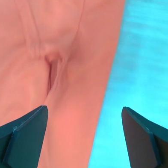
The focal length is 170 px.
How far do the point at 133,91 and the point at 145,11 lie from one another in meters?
0.128

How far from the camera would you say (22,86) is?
0.279 m

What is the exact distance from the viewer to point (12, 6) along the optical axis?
0.883 ft

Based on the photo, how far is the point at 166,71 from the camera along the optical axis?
0.270 meters

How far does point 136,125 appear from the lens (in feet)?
0.346

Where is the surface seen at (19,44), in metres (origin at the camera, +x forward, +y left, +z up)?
(0.275, 0.105, 0.064)

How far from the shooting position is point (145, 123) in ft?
0.331

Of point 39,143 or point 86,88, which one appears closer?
point 39,143

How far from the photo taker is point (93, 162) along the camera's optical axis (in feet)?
0.936

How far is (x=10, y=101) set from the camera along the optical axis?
28.0 centimetres

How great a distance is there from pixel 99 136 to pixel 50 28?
196 millimetres

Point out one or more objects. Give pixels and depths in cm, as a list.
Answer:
- orange t-shirt [52, 73]: 27.5 cm

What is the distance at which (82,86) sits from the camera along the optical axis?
0.906ft

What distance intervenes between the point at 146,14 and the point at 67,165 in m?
0.283

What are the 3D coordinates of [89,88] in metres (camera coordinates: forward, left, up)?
(0.276, -0.009, -0.008)

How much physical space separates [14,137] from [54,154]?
8.70 inches

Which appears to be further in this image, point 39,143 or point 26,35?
point 26,35
